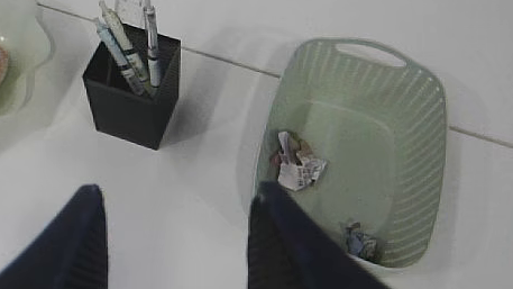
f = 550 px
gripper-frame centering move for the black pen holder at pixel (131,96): 3.3 cm to the left, 14.3 cm down
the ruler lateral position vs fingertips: 3.6 cm to the left
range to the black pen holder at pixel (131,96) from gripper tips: 37.8 cm
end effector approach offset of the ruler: 40.8 cm
